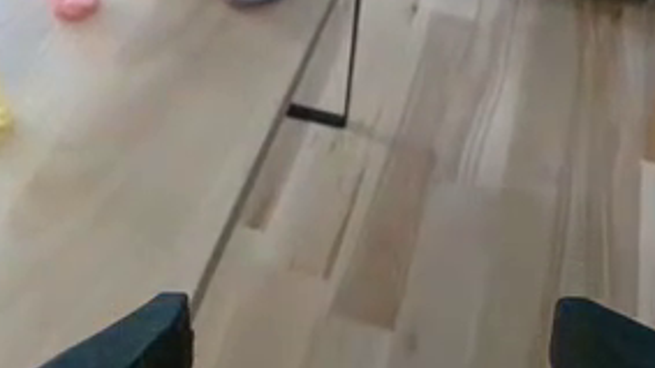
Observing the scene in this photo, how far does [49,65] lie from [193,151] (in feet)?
0.28

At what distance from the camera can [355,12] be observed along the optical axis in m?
0.61

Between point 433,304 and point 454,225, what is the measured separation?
0.195 ft

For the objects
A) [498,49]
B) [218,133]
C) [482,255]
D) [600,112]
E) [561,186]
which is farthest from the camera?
[498,49]

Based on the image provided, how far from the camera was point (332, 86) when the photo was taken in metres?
0.55

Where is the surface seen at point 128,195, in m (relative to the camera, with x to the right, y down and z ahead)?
(-0.077, 0.005, 0.289)

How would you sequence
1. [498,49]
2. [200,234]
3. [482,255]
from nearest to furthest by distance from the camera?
[200,234] → [482,255] → [498,49]

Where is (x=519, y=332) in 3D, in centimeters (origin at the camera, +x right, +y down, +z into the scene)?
(10.8, 8.4, 42.2)

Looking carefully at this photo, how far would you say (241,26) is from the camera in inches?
13.98

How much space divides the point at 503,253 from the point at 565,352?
362 mm

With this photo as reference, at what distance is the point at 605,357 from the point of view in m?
0.09

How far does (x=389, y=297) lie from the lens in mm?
434

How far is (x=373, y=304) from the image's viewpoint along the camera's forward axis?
17.00 inches

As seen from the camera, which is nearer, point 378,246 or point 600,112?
point 378,246

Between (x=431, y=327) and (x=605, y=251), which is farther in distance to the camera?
(x=605, y=251)

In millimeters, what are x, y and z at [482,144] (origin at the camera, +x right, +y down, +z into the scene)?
(105, -27, 513)

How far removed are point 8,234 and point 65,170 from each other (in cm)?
3.5

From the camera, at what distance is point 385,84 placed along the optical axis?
1.799 feet

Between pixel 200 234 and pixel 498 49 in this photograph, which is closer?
pixel 200 234

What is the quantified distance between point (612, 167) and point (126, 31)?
32.9 centimetres

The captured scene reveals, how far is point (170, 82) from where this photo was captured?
0.33 meters

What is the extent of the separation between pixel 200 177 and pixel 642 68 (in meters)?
0.41

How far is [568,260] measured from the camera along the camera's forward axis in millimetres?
454
